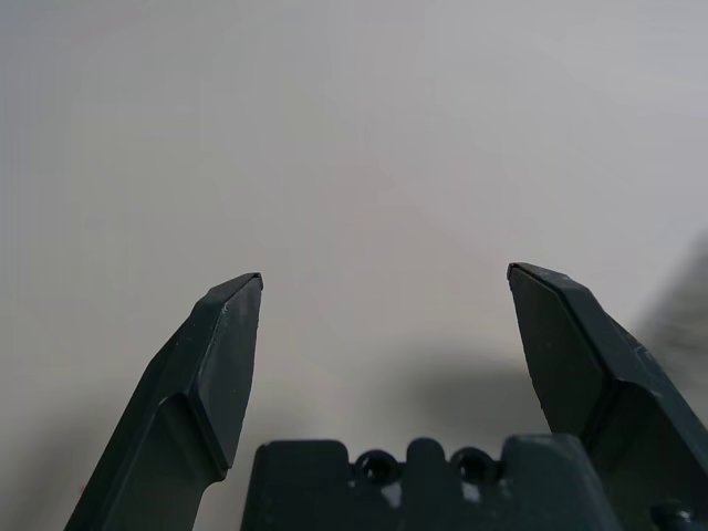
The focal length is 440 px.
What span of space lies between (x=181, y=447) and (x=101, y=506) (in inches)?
0.78

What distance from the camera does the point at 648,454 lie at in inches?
2.83

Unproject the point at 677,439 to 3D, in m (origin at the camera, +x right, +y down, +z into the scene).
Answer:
(0.049, 0.026, 0.066)

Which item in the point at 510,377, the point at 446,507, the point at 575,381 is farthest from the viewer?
the point at 510,377

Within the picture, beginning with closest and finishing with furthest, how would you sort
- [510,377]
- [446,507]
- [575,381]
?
[446,507] < [575,381] < [510,377]

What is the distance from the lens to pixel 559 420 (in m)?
0.092

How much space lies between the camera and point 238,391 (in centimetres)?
9.9

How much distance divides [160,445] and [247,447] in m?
0.118

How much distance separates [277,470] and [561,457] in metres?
0.040

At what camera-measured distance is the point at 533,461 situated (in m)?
0.060

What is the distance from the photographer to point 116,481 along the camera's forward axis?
64 mm

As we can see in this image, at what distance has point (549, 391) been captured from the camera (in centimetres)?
9.8

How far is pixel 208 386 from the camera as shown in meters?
0.083

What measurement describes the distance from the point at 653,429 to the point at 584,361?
0.016m

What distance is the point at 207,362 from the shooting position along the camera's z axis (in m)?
0.084

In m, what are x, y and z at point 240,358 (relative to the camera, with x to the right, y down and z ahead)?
(-0.027, 0.022, 0.103)

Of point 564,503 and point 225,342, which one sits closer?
point 564,503

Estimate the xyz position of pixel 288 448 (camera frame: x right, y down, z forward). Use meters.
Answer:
(-0.010, 0.026, 0.063)

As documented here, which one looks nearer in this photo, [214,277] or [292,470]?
[292,470]

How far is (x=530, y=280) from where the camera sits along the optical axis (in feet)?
0.367

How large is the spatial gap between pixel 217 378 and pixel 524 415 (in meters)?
0.160

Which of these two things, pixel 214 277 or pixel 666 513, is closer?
pixel 666 513

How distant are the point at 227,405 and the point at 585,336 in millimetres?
74
